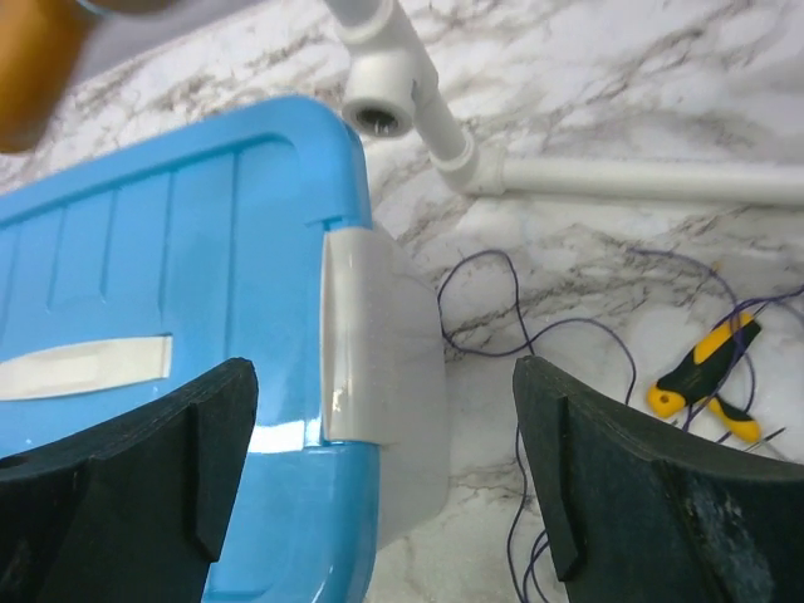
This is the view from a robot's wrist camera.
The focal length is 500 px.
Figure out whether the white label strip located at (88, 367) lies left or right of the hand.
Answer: Left.
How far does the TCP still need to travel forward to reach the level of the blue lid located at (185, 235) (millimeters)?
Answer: 97 mm.
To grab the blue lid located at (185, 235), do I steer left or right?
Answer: Left.
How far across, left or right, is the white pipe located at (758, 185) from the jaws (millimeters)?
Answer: Right 217 mm.
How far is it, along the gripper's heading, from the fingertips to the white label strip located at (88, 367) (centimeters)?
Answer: 5.2 cm.
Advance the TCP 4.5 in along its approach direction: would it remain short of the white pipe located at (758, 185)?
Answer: Yes.
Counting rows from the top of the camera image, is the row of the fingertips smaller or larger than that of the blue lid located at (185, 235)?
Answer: Larger.
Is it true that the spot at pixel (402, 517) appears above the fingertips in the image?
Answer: No.
